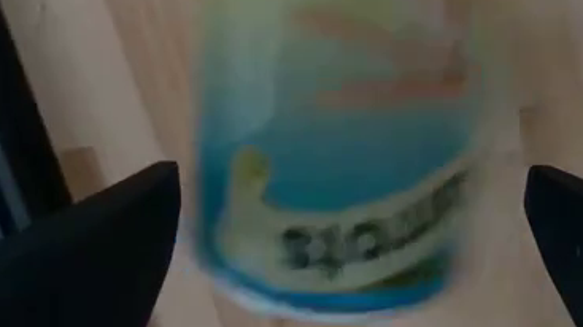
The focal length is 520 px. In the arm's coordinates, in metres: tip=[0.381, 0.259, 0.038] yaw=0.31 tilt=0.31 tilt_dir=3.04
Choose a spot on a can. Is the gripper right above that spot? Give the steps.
Can: pixel (353, 210)
Where the gripper would land: (367, 192)
Error right in the image ≈ 0.001 m
Error up in the image ≈ 0.004 m
Image right, in the arm's axes = (cos(yaw), sin(yaw)) = (cos(0.31), sin(0.31)) = (0.952, 0.305)
Image up, in the arm's axes = (-sin(yaw), cos(yaw)) = (-0.305, 0.952)
Move = error right × image right + error up × image up = 0.001 × (0.952, 0.305) + 0.004 × (-0.305, 0.952) = (0.000, 0.004) m
New position = tip + move = (0.381, 0.259) + (0.000, 0.004) = (0.381, 0.263) m
Distance to move = √(0.000² + 0.004²) = 0.004 m
Lined up (within 0.02 m)? 0.004 < 0.02, so yes
